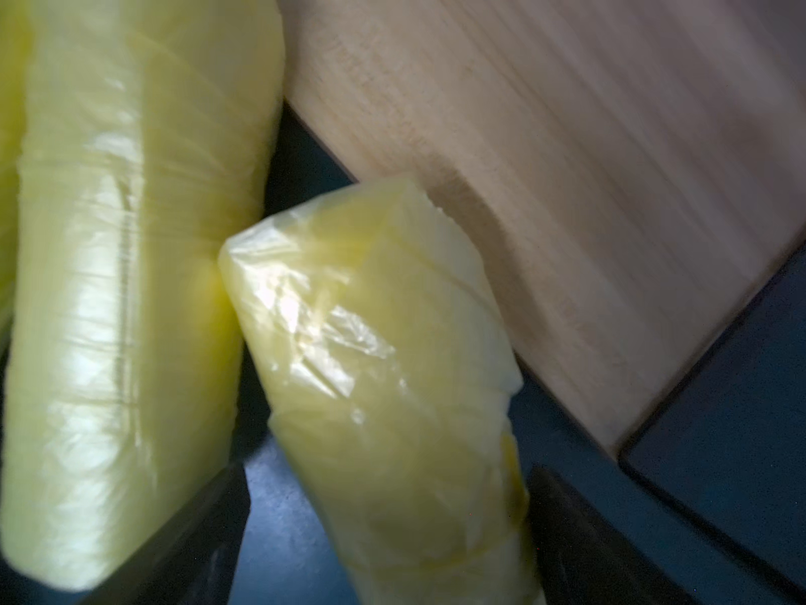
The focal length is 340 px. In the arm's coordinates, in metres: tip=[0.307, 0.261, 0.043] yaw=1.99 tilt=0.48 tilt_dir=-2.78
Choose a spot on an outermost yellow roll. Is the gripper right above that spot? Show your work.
Outermost yellow roll: pixel (156, 78)
Where the gripper would land: (387, 451)
Offset right in the picture: about -0.053 m
Offset up in the picture: about 0.093 m
Picture right, in the arm's axes = (cos(yaw), sin(yaw)) = (cos(1.99), sin(1.99)) = (-0.407, 0.913)
Picture up, in the arm's axes = (-sin(yaw), cos(yaw)) = (-0.913, -0.407)
Move = offset right * picture right + offset up * picture up = -0.053 * (-0.407, 0.913) + 0.093 * (-0.913, -0.407) = (-0.063, -0.086) m
Target = tip + move = (0.307, 0.261) + (-0.063, -0.086) = (0.244, 0.175) m
Length of the move = sqrt((-0.063)^2 + (-0.086)^2) = 0.107 m
Lined up (within 0.02 m)? 0.107 >= 0.02, so no
